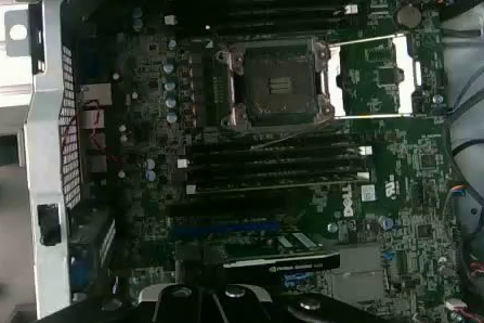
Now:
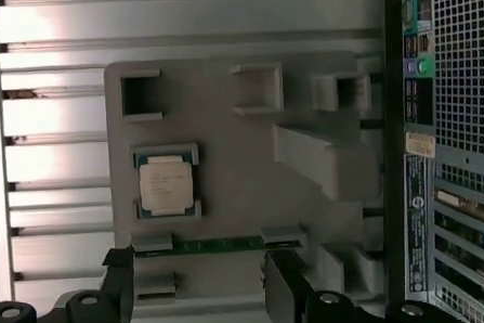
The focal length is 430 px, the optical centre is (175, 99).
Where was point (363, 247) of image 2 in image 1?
hidden
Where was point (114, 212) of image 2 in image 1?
out of view
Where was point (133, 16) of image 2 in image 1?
out of view
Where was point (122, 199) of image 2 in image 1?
out of view
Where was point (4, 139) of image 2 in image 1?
out of view
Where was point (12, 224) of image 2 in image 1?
out of view
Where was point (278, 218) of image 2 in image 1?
out of view
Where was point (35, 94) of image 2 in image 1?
out of view
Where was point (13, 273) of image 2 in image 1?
out of view
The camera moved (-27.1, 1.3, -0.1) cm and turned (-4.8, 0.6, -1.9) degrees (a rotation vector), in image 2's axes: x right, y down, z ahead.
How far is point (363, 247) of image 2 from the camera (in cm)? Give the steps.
Same point in image 1: hidden, so can't triangulate
Estimated depth: about 37.5 cm
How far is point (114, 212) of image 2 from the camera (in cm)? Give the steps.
Same point in image 1: out of view, so can't triangulate
Estimated depth: about 36.4 cm
